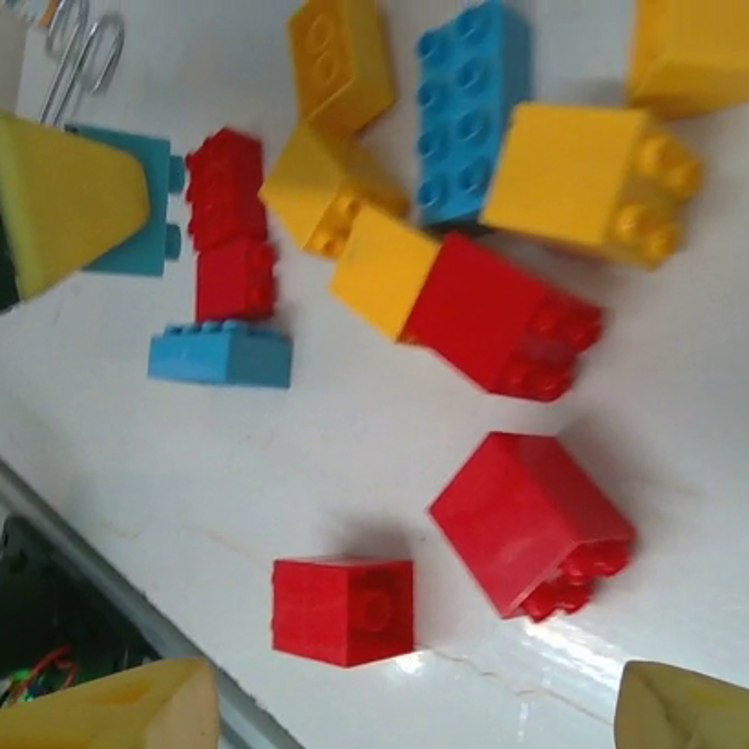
In the camera view, which side of the blue lego at [221, 355], left or right, faces away from the gripper? Format: JSON
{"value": "left"}
Does moving the blue lego at [221, 355] to the image centre require increasing its x-coordinate? Format: JSON
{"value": "yes"}
Treating the picture as a map oriented with south at the top, which is further south: the yellow lego at [596, 181] or the blue lego at [221, 355]? Format: JSON
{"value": "the yellow lego"}
Is it false that the yellow lego at [596, 181] sits right of the photo's centre? Format: JSON
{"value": "no"}
Would the blue lego at [221, 355] need a longer hook than the yellow lego at [596, 181] to pull it in to the camera? Format: JSON
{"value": "yes"}
